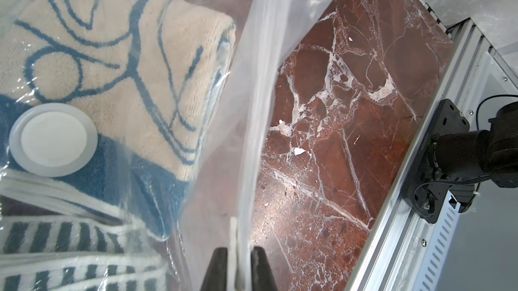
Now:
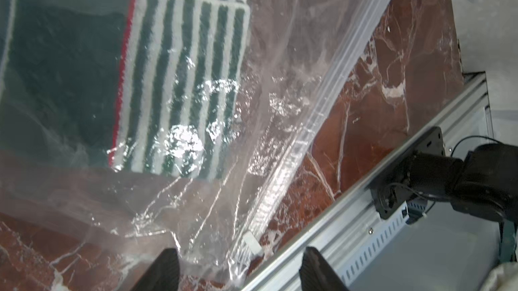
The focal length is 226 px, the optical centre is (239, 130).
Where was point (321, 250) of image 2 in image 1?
[380, 289]
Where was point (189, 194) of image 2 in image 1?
out of view
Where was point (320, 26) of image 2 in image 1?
[282, 76]
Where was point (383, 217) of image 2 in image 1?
[430, 222]
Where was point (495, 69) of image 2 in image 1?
[479, 11]
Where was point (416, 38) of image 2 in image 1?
[382, 30]
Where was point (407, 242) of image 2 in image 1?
[471, 232]
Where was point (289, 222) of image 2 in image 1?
[332, 278]
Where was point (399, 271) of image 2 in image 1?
[478, 267]
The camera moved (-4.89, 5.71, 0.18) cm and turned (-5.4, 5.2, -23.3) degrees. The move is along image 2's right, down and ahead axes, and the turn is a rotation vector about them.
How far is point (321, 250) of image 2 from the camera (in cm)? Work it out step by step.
In image 1: (380, 289)
Lens distortion: small, but non-square pixels can throw off triangulation
Depth by eye ≈ 33.0 cm
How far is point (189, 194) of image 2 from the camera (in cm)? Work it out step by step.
In image 1: out of view, so can't triangulate
Depth by eye ≈ 24.2 cm
